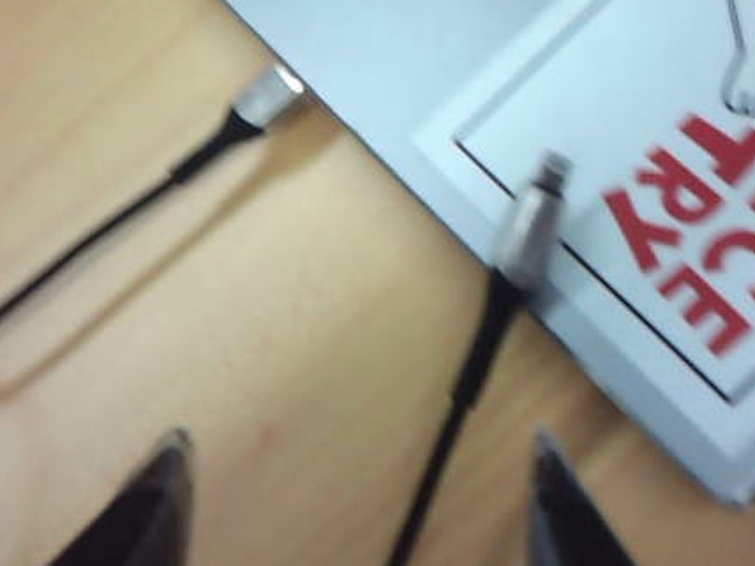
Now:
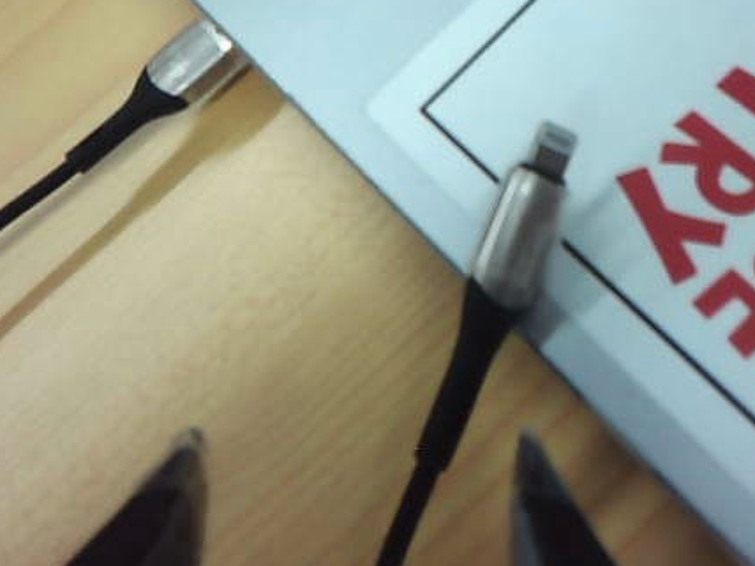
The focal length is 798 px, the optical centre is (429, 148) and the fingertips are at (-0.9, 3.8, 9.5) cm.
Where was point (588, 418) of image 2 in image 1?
[579, 375]
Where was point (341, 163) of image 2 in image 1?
[389, 181]
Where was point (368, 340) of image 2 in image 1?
[411, 318]
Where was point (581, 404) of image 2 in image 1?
[574, 363]
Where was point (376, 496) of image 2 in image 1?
[416, 441]
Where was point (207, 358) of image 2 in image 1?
[280, 335]
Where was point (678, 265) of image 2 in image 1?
[646, 260]
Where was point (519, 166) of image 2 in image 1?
[530, 185]
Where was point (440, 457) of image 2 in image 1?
[469, 398]
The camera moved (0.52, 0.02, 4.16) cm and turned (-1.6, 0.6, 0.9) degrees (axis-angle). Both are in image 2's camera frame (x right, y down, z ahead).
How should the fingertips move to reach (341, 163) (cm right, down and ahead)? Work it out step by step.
In image 1: (389, 181)
Lens distortion: small
Corrected for the turn = (389, 181) rotated by (1.6, -0.6, -0.9) degrees = (381, 159)
Parallax in x = 381 - 341 = 40 px
Pixels from centre = 381 - 429 = -48 px
Depth = (focal length * move right - pixels from centre * move ahead) / parallax = (798 * 0.52 - (-48) * 4.16) / 40 = (414.96 - (-199.68)) / 40 = 614.64 / 40 = 15.4 cm
Right of the camera = (x - centre x) * depth / focal length = (341 - 429) * 15.4 / 798 = -1.7 cm
Down from the camera = (y - centre y) * depth / focal length = (163 - 148) * 15.4 / 798 = 0.3 cm
Offset = (right, down, depth) - fingertips = (-1.7, 0.3, 15.4) - (-0.9, 3.8, 9.5) = (-0.8, -3.5, 5.9) cm
Is that point where the fingertips would close? no
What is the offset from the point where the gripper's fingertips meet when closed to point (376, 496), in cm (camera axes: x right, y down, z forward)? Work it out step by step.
In image 1: (416, 441)
Lens distortion: small
Corrected for the turn = (416, 441) rotated by (1.6, -0.6, -0.9) degrees = (412, 416)
Parallax in y = 416 - 496 = -80 px
Pixels from centre = 416 - 148 = 268 px
Depth = (focal length * move down - pixels from centre * move ahead) / parallax = (798 * 0.02 - 268 * 4.16) / (-80) = (15.96 - 1114.88) / (-80) = -1098.92 / (-80) = 13.7 cm
Right of the camera = (x - centre x) * depth / focal length = (376 - 429) * 13.7 / 798 = -0.9 cm
Down from the camera = (y - centre y) * depth / focal length = (496 - 148) * 13.7 / 798 = 6.0 cm
Offset = (right, down, depth) - fingertips = (-0.9, 6.0, 13.7) - (-0.9, 3.8, 9.5) = (0.0, 2.2, 4.2) cm
Is that point where the fingertips would close? no
